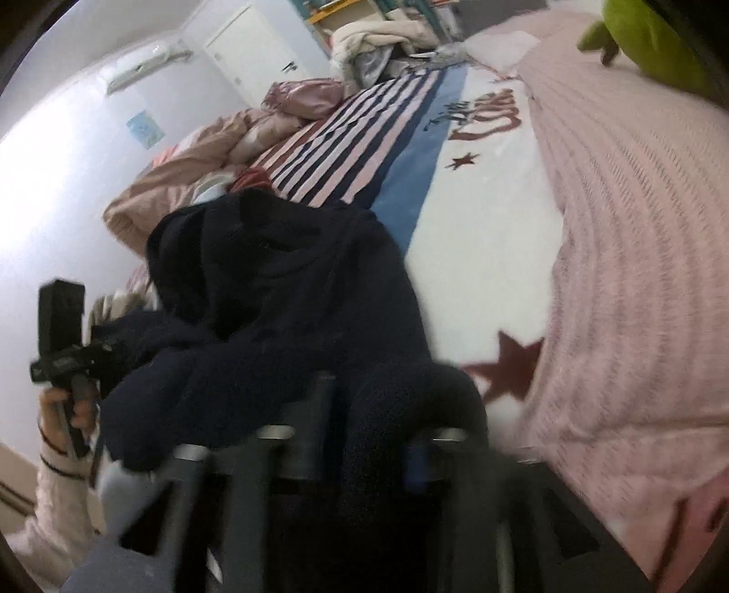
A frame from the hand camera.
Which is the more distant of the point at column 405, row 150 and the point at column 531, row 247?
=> The point at column 405, row 150
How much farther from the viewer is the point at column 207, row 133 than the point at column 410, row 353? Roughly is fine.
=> 29 inches
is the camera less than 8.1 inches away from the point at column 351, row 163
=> No
